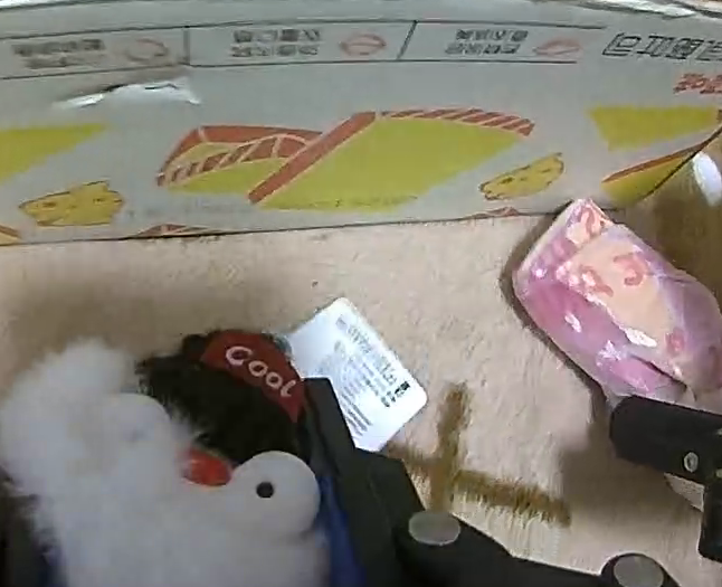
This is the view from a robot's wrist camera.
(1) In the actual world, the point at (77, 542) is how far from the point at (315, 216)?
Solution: 5.3 inches
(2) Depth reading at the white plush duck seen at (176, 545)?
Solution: 3.3 inches
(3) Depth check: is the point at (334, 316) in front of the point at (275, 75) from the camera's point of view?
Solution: No
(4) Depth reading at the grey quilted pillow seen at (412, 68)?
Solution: I can't answer that: there isn't a grey quilted pillow in the photo.
